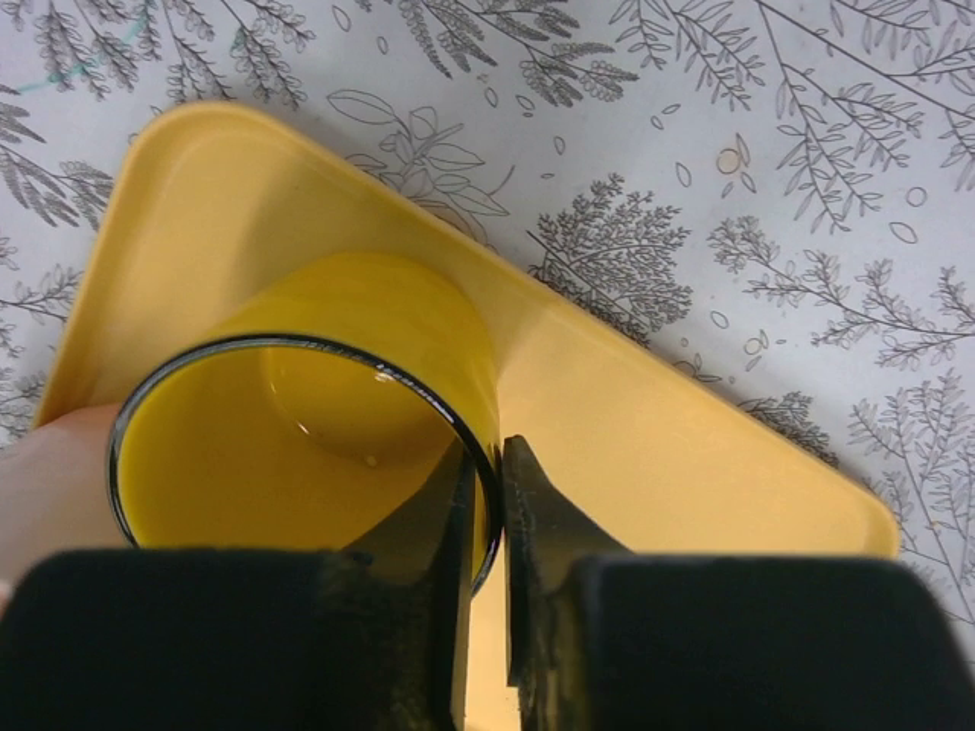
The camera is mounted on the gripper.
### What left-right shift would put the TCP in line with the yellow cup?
Approximately 2.7 in left.

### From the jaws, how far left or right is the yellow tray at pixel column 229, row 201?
From here, 3.3 in left.

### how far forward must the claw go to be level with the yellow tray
The yellow tray is 3.1 in ahead.

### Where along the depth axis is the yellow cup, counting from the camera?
I'd say 7.8 in.

